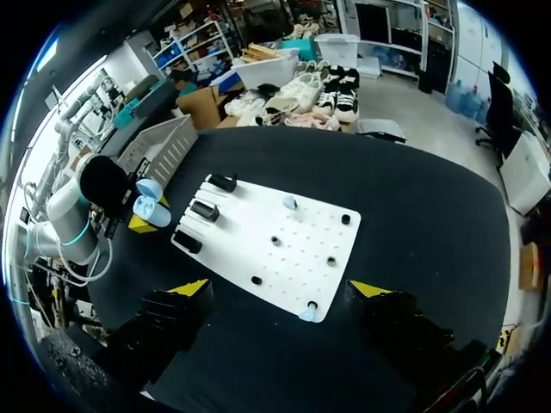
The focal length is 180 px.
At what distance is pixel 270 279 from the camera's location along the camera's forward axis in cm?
23.2

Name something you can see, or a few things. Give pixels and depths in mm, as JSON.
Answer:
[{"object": "blue earbud", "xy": [307, 314], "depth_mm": 172}, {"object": "open case", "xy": [152, 209], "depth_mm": 153}, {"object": "board", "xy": [275, 226], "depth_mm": 265}]

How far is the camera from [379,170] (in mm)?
271

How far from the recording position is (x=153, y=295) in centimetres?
6.4

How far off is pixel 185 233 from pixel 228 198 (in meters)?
0.10

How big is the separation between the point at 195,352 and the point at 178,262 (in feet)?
0.54

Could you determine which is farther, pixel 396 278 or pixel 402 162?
pixel 402 162

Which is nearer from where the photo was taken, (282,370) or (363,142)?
(282,370)

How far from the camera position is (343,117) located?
65.1 cm

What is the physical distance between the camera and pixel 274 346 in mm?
197

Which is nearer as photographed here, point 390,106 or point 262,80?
point 262,80

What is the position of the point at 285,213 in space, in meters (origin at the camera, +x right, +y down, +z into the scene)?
(0.009, -0.003, 0.270)

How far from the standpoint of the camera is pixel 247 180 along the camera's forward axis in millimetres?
330

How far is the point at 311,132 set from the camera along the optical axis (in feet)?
1.16

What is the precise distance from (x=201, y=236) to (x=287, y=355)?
23.4cm

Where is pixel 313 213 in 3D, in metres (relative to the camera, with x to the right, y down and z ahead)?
(0.050, -0.003, 0.259)

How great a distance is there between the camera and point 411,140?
3.916 feet

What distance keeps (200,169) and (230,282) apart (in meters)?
0.27
